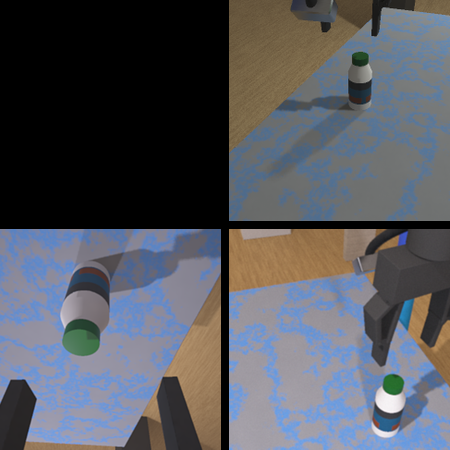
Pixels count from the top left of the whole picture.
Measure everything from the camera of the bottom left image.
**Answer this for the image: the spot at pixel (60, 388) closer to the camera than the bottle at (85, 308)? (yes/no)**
no

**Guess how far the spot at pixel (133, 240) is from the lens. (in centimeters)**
Around 20.8 centimeters.

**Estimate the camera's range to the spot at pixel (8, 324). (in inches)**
The camera is 11.3 inches from the spot at pixel (8, 324).

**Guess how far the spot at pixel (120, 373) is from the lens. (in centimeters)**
It's 36.5 centimeters away.

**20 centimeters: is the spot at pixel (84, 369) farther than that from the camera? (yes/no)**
yes

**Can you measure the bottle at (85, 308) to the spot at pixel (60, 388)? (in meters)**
They're about 0.280 meters apart.

